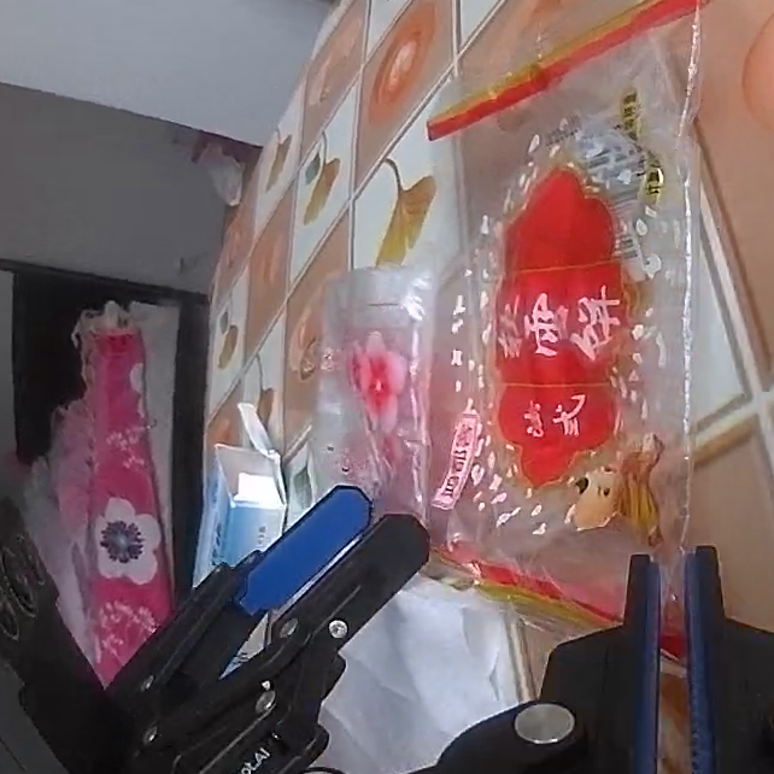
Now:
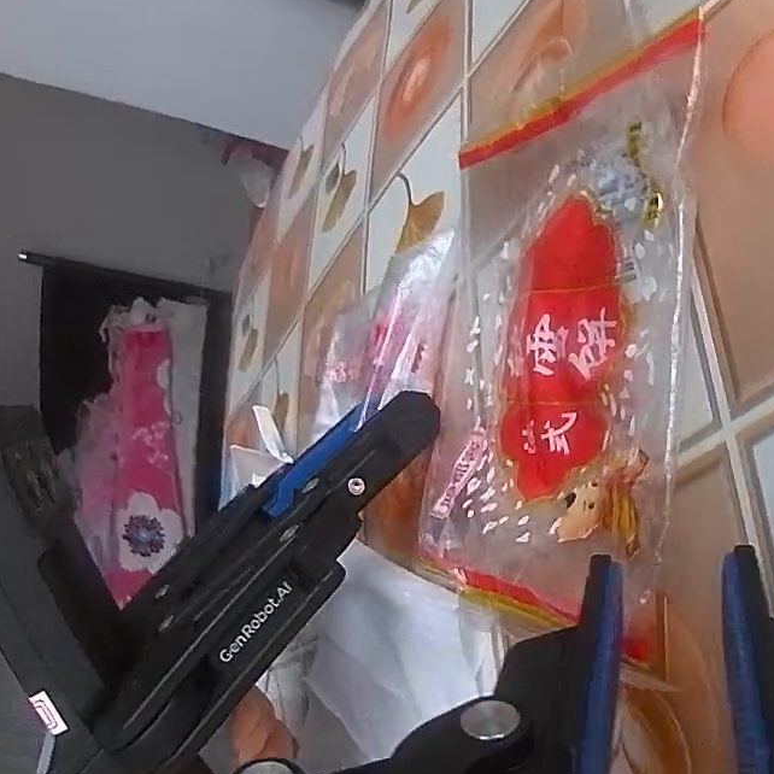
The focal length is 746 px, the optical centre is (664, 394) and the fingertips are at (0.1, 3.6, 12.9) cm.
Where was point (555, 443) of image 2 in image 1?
[568, 426]
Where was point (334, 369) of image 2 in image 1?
[321, 358]
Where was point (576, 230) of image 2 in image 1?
[566, 204]
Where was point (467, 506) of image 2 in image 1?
[477, 499]
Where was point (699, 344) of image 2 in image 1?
[724, 314]
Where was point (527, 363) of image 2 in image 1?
[526, 344]
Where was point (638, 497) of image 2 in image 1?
[656, 486]
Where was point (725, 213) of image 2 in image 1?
[747, 183]
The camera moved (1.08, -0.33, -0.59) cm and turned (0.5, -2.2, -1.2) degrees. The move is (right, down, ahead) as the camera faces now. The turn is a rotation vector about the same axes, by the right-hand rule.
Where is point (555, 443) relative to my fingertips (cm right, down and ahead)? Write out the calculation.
In image 1: (568, 426)
Lens distortion: small
Without the rotation = (568, 426) rotated by (-0.5, 2.2, 1.2) degrees = (596, 431)
Disparity in x = 596 − 555 = 41 px
Pixels from centre = 596 − 664 = -68 px
Depth = (focal length × move right − pixels from centre × move ahead) / disparity = (746 × 1.08 − (-68) × (-0.59)) / 41 = (805.68 − 40.12) / 41 = 765.56 / 41 = 18.7 cm
Right of the camera = (x − centre x) × depth / focal length = (555 − 664) × 18.7 / 746 = -2.7 cm
Down from the camera = (y − centre y) × depth / focal length = (443 − 394) × 18.7 / 746 = 1.2 cm
From the fingertips = (right, down, depth) − fingertips = (-2.7, 1.2, 18.7) − (0.1, 3.6, 12.9) = (-2.8, -2.4, 5.8) cm
Between the fingers? no
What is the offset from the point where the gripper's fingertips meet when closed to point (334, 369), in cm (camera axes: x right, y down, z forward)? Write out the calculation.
In image 1: (321, 358)
Lens distortion: too large to triangulate
Depth ≈ 33.2 cm
Right of the camera ≈ -15.8 cm
Down from the camera ≈ -1.2 cm
From the fingertips = (right, down, depth) − fingertips = (-15.8, -1.2, 33.2) − (0.1, 3.6, 12.9) = (-15.9, -4.8, 20.3) cm
Between the fingers? no
